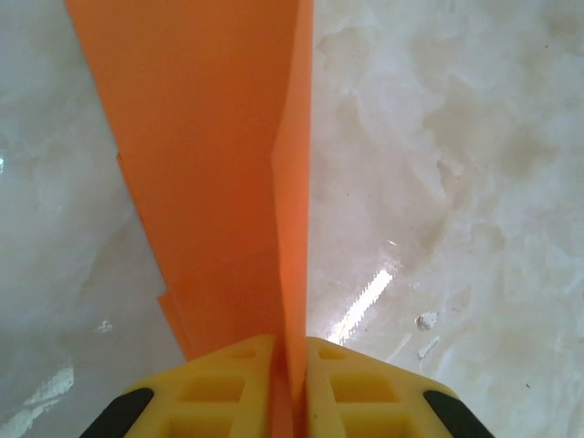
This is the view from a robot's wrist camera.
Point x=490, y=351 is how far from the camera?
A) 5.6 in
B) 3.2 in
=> A
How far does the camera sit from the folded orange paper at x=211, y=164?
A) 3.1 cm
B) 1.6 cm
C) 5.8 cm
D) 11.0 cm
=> D
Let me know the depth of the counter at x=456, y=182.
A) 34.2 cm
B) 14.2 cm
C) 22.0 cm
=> B
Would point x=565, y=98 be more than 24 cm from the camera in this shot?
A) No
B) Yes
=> A
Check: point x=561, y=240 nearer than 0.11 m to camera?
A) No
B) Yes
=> A
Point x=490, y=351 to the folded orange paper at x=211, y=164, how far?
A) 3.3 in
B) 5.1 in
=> B
